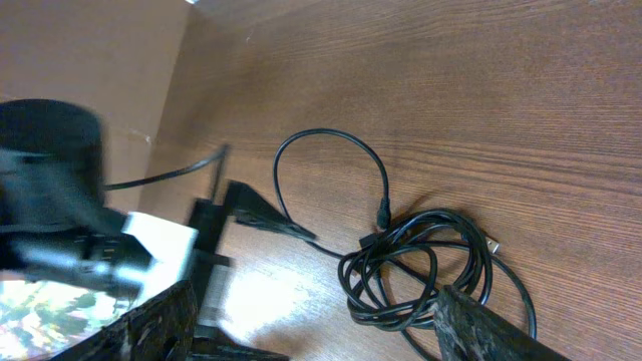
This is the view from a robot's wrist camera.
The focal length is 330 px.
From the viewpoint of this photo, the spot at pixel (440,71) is 14.7in away.
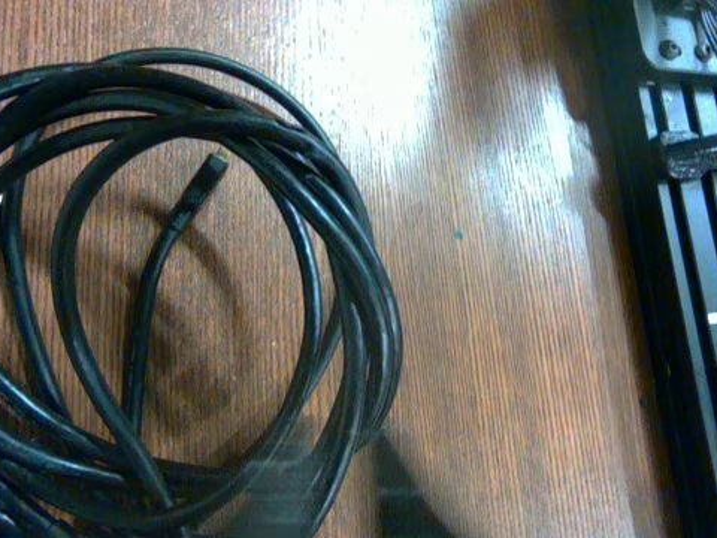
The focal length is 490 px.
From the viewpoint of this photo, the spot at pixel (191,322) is 6.7in away.
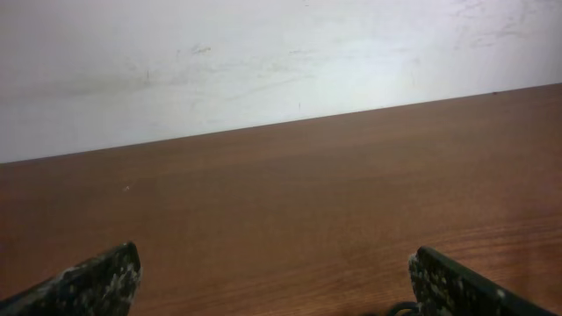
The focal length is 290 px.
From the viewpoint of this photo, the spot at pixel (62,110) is 21.8in away.
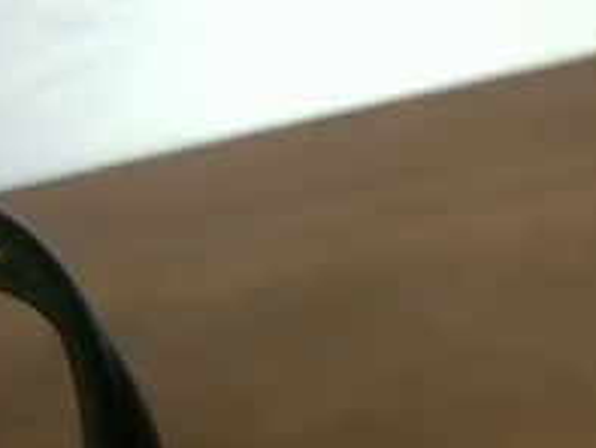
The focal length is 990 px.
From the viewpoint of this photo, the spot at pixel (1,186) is 32.5in away.
